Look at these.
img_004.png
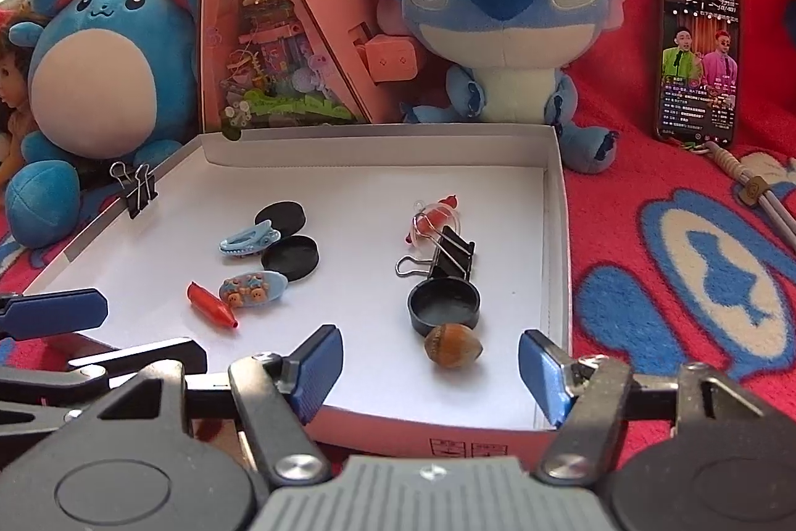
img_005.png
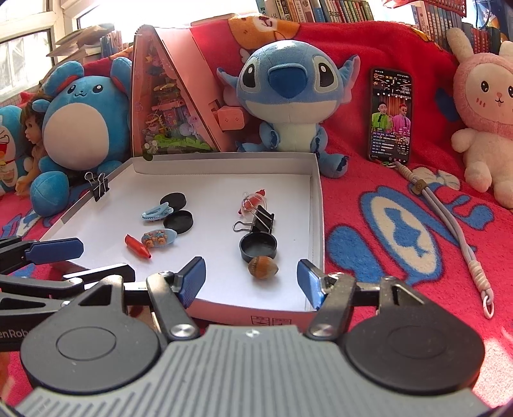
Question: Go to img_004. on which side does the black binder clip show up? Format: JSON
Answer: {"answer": "left"}

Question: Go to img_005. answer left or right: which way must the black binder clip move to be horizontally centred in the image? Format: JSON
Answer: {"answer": "right"}

